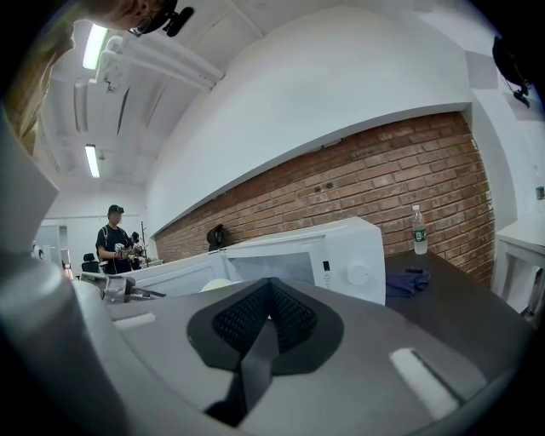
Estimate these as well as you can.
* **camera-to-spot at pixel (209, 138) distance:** 1073 millimetres
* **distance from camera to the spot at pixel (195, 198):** 1228 millimetres
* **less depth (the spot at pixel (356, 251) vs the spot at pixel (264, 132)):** the spot at pixel (356, 251)
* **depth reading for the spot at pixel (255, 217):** 985 millimetres
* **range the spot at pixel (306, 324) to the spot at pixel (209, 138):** 1452 millimetres
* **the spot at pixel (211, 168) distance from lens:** 1055 millimetres
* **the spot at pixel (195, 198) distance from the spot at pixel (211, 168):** 402 millimetres
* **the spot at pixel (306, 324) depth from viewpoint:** 63 millimetres
